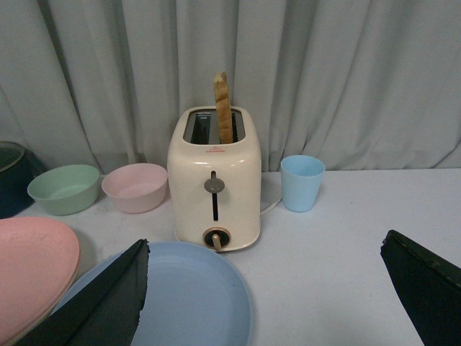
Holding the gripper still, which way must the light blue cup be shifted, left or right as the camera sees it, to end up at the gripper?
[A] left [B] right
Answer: [A] left
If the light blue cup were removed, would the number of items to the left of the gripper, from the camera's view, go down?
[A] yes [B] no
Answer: [B] no
